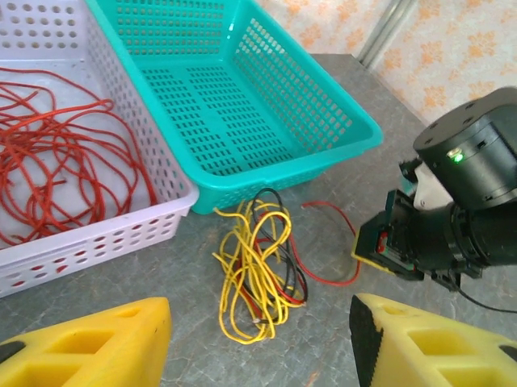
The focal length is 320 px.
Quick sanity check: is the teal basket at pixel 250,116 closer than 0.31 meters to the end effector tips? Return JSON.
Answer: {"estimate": false}
